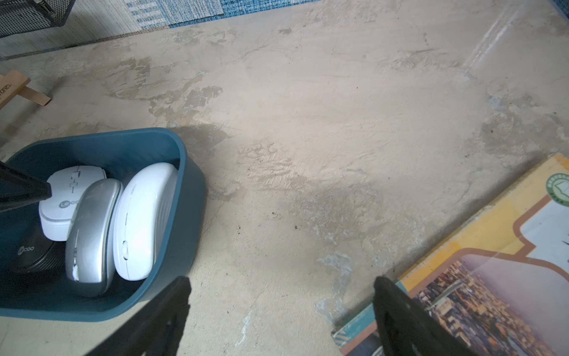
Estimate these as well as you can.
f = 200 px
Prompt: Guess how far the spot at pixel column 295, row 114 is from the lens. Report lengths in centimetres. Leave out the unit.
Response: 27.4

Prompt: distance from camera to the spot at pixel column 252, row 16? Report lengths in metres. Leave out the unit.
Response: 0.387

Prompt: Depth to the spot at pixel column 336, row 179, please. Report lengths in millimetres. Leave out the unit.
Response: 228

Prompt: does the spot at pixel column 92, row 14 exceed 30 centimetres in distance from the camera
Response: yes

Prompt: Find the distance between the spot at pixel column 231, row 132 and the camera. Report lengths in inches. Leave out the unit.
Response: 11.1

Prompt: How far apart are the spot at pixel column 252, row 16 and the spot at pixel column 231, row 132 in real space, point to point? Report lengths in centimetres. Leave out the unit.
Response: 25.4

